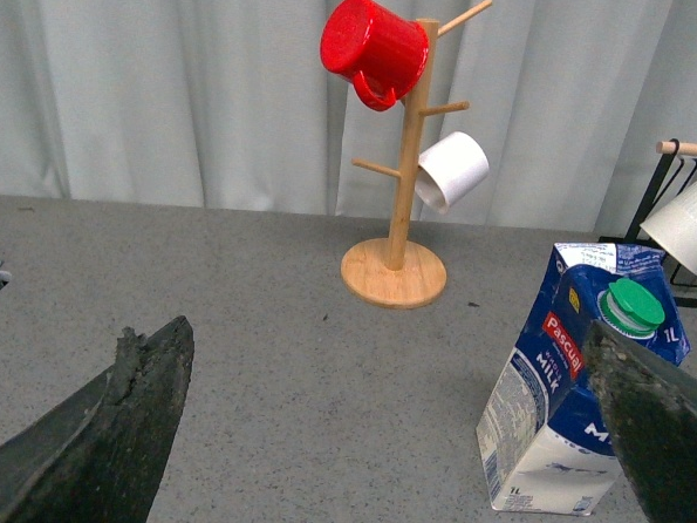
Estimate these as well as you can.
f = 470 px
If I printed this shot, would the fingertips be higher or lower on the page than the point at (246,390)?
Higher

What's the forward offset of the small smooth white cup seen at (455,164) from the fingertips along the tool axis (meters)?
0.395 m

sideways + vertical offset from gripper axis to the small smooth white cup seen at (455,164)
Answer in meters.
Right by 0.111 m; down by 0.104 m

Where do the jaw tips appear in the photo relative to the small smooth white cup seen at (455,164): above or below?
Below

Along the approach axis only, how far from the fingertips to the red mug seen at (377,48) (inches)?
12.9 in

